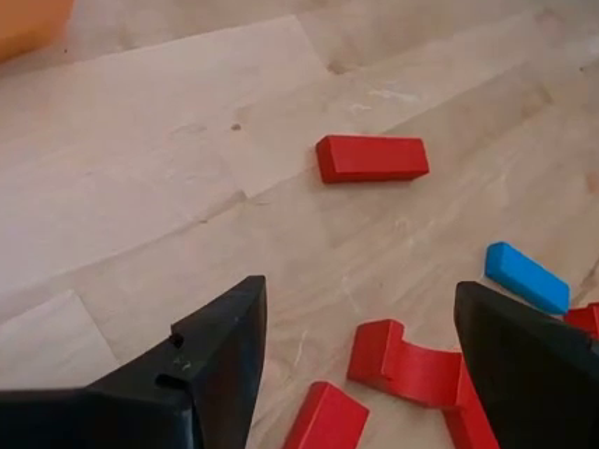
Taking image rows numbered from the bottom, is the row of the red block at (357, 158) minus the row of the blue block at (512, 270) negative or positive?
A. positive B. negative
A. positive
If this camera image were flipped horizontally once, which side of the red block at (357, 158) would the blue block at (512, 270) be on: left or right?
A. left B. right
A. left
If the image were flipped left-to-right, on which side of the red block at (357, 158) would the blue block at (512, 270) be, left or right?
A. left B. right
A. left
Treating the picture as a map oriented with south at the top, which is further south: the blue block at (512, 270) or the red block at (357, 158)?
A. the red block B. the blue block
A. the red block
